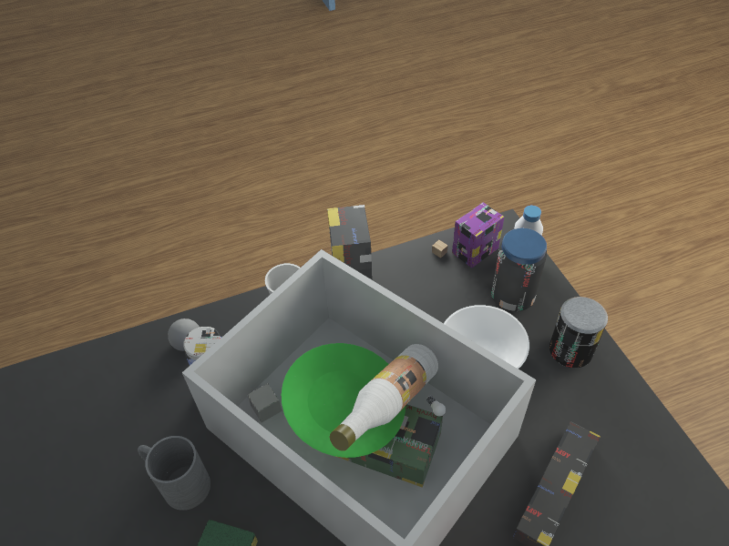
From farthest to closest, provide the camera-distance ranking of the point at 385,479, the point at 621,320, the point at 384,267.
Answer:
the point at 621,320
the point at 384,267
the point at 385,479

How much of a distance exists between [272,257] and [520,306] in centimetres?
122.5

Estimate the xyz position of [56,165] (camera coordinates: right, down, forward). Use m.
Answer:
(-1.197, -0.420, 2.613)

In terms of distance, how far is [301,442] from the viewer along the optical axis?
3.492ft

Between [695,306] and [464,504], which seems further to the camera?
[695,306]

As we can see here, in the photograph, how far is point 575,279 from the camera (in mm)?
2169

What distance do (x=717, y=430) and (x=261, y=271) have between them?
1.43 m

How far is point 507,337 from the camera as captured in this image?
1.17 meters

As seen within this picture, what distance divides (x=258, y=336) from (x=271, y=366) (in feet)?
0.33

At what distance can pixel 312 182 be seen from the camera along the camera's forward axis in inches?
98.64

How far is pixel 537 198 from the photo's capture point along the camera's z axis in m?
2.41

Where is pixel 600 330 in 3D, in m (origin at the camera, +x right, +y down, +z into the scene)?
(0.374, 0.092, 1.063)

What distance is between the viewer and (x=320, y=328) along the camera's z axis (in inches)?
47.47

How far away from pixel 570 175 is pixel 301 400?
1.80m

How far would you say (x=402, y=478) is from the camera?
101.3cm

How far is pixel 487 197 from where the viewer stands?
2.43 m
